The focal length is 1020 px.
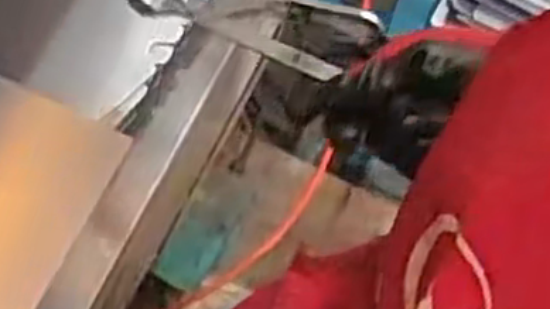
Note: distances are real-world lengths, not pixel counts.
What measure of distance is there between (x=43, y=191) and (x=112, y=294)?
227 mm

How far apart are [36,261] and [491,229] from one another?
1.130 ft

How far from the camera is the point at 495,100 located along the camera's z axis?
38.6 cm

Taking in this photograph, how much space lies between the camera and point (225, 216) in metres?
1.390

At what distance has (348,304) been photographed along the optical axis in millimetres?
525

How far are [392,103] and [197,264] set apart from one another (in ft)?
2.779

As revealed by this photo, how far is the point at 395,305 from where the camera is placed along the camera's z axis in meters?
0.415

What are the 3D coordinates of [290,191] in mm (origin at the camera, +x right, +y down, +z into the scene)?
(21, 51, 1440)

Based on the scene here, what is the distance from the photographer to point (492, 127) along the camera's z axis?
1.245 feet

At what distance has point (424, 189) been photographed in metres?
0.413

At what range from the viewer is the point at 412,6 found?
1078 mm

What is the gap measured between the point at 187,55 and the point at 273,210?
0.626 m

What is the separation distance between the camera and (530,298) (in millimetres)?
318

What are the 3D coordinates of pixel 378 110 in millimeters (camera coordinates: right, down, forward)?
(55, -24, 549)

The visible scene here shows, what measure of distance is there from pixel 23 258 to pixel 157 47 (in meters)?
0.210

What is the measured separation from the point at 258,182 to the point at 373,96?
889mm

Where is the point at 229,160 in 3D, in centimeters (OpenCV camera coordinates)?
(-6.3, 0.8, 141.6)

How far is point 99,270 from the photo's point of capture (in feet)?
2.554
